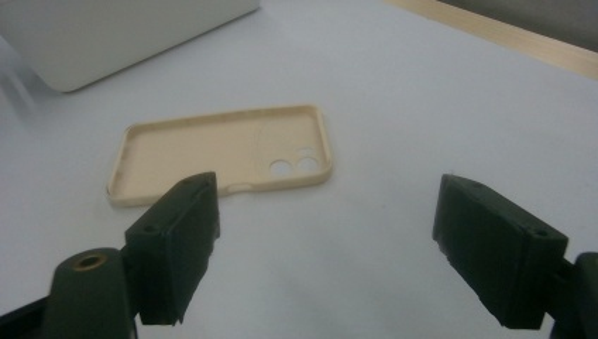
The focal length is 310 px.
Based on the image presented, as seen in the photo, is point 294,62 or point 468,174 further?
point 294,62

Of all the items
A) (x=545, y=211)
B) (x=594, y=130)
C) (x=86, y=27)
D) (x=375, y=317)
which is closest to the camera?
(x=375, y=317)

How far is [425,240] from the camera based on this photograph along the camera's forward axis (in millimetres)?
197

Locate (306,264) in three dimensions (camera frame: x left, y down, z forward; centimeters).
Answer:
(-0.5, 6.0, 19.1)

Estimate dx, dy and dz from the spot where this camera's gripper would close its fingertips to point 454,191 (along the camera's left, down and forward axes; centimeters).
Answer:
(-3.6, 0.0, -2.5)

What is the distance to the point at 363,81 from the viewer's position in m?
0.300

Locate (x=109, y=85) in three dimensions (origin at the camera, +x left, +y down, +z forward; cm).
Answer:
(19.3, -8.5, 31.0)

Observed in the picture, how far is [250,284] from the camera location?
0.608 feet

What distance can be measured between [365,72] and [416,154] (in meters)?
0.111

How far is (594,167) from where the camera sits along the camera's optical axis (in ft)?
0.724

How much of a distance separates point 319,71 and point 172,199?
10.27 inches

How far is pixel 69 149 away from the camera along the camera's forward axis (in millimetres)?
259

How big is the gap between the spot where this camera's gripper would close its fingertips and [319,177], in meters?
0.114

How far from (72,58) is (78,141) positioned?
8.6 centimetres

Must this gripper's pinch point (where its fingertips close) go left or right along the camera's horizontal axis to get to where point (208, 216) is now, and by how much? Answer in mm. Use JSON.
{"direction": "left", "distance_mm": 35}

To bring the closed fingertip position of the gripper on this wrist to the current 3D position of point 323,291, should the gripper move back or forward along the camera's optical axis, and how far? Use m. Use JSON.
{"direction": "forward", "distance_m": 0.068}

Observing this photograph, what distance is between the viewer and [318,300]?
0.178 metres

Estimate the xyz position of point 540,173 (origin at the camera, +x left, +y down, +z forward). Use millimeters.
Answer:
(-177, 3, 222)

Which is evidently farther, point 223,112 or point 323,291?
point 223,112

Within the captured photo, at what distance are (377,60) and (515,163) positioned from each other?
163mm

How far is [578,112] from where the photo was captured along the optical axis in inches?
10.05

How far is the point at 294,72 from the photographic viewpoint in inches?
12.30

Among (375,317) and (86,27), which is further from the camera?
(86,27)

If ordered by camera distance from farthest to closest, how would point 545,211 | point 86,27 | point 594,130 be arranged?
point 86,27 > point 594,130 > point 545,211

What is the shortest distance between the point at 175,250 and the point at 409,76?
0.948 feet

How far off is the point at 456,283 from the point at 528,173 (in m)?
0.108

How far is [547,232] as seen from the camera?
6.6 cm
